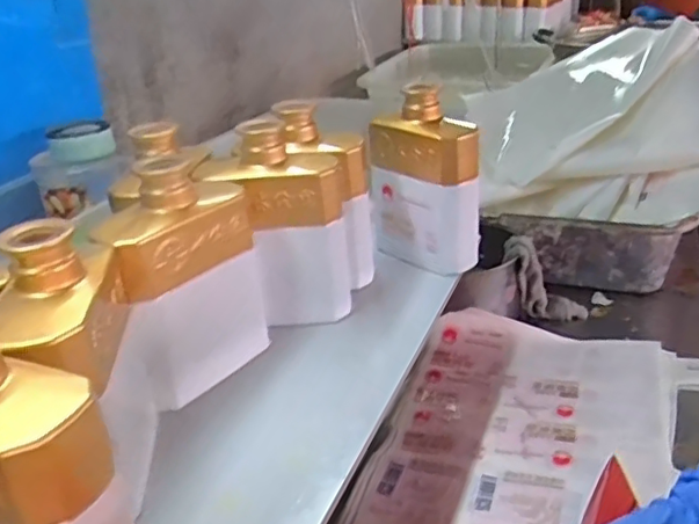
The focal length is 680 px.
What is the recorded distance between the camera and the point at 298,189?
1.703 ft

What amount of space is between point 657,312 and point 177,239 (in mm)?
570

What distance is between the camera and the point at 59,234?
0.37m

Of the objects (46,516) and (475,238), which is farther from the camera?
(475,238)

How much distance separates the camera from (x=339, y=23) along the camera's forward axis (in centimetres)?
121.6

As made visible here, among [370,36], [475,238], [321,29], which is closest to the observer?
[475,238]

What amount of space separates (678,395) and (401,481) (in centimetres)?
27.7

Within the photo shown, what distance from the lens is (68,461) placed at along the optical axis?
0.29 meters

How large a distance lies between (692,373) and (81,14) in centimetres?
74.7

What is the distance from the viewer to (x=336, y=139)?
131.0 centimetres

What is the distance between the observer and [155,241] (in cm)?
44.1

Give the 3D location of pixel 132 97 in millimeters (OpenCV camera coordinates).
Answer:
(-279, -212, 899)

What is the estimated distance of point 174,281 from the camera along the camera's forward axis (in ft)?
1.52

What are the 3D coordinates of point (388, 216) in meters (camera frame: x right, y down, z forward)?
(0.038, -0.044, 0.658)

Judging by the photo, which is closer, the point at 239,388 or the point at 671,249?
the point at 239,388

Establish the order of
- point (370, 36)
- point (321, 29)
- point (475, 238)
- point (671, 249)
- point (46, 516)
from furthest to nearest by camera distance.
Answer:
point (370, 36), point (321, 29), point (671, 249), point (475, 238), point (46, 516)

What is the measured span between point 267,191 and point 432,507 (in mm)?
281

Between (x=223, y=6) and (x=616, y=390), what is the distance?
79.2 cm

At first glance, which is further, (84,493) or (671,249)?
(671,249)

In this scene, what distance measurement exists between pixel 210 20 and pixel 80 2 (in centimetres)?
26.8

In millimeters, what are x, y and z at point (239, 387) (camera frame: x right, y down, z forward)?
(-88, 100, 550)

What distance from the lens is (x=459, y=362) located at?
2.293 feet

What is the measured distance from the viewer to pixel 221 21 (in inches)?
40.70
